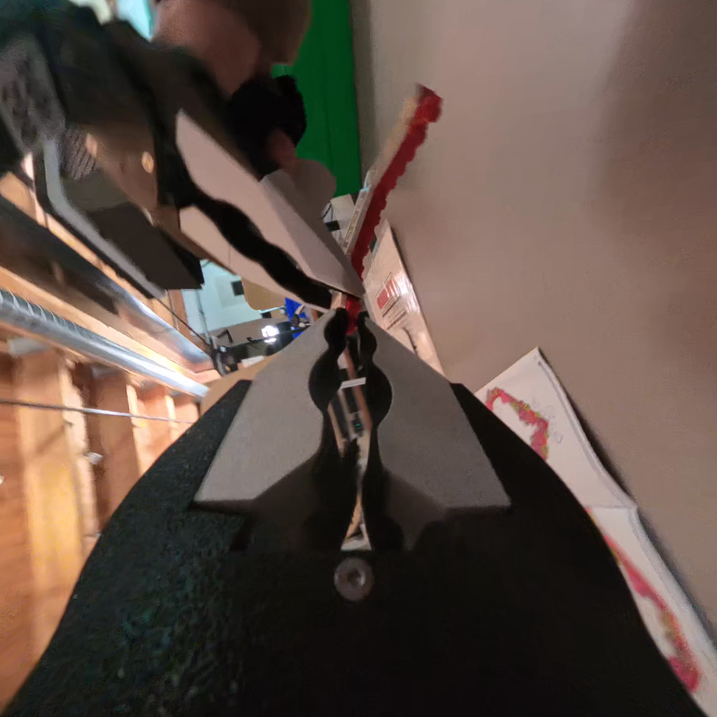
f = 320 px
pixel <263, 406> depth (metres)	0.086
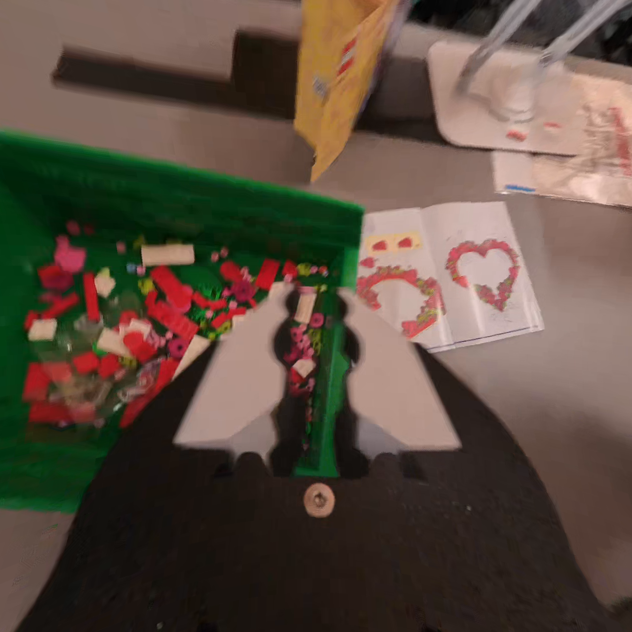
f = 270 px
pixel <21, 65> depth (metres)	0.280
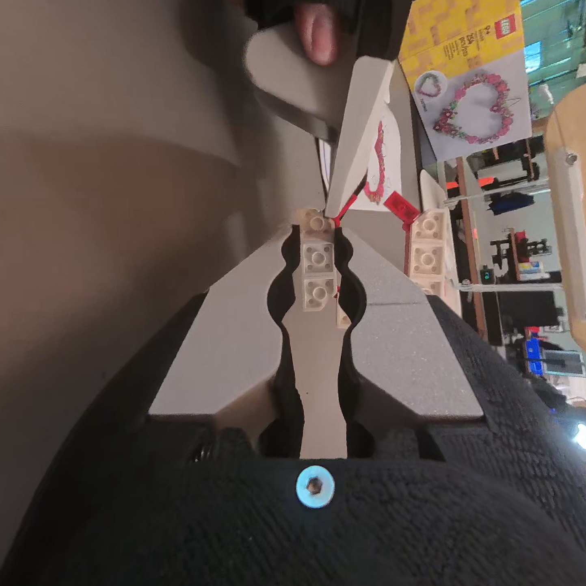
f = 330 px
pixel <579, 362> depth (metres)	2.786
